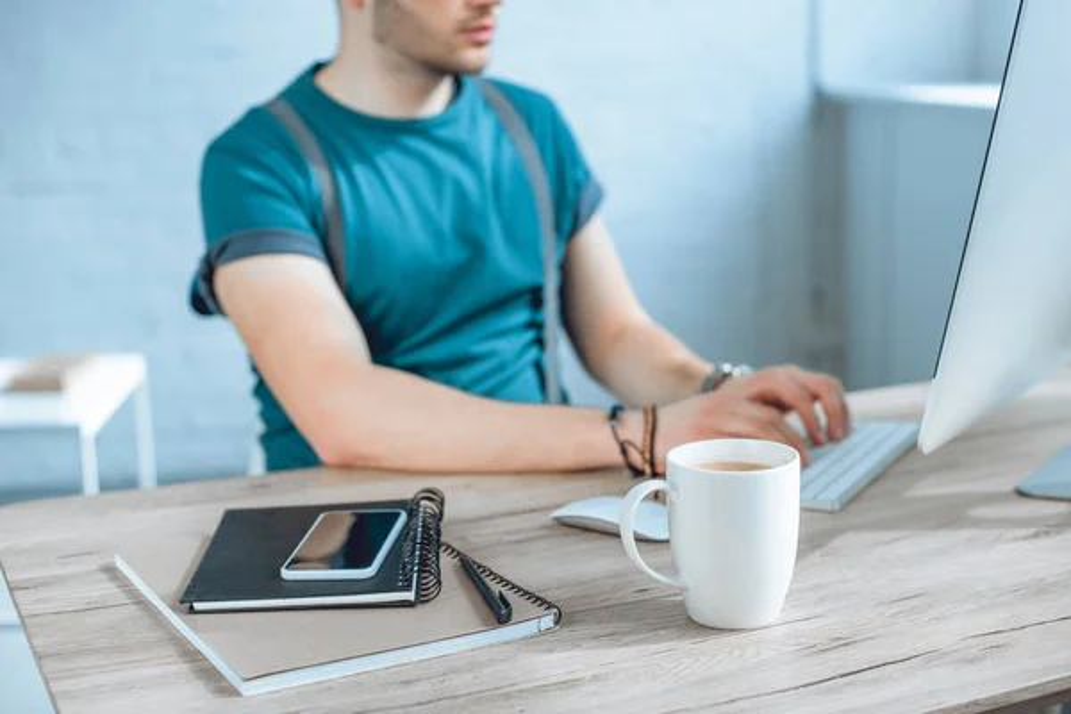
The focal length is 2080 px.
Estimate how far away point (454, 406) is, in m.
1.70
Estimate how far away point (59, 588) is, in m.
1.38
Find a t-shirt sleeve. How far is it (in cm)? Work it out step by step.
Pixel: (252, 202)
Endpoints: (220, 313), (275, 122)
Size in pixels = √((275 − 220)² + (313 − 122)²) = 199 px
Real size ≈ 18.3 cm
Depth = focal length × real size / size in pixels = 2080 × 18.3 / 199 = 191.3 cm
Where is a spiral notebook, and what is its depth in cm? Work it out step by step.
Pixel: (329, 630)
Endpoints: (132, 584), (554, 627)
Size in pixels = √((554 − 132)² + (627 − 584)²) = 424 px
Real size ≈ 25.7 cm
Depth = focal length × real size / size in pixels = 2080 × 25.7 / 424 = 126.1 cm
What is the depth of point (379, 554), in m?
1.35
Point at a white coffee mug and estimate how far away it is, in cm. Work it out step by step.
Pixel: (727, 529)
Endpoints: (722, 440), (732, 629)
Size in pixels = √((732 − 722)² + (629 − 440)²) = 189 px
Real size ≈ 11.4 cm
Depth = focal length × real size / size in pixels = 2080 × 11.4 / 189 = 125.5 cm
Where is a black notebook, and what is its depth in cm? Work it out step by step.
Pixel: (277, 539)
Endpoints: (193, 573), (438, 550)
Size in pixels = √((438 − 193)² + (573 − 550)²) = 246 px
Real size ≈ 15.9 cm
Depth = focal length × real size / size in pixels = 2080 × 15.9 / 246 = 134.4 cm
